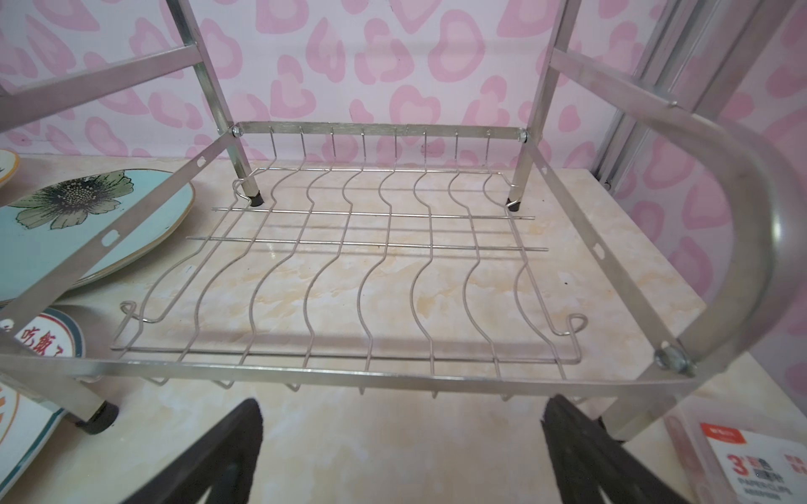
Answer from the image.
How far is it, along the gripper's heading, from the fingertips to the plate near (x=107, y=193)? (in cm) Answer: 27.2 centimetres
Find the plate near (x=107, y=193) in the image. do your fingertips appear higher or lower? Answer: lower
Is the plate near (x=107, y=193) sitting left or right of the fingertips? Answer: left
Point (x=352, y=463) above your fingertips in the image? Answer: no
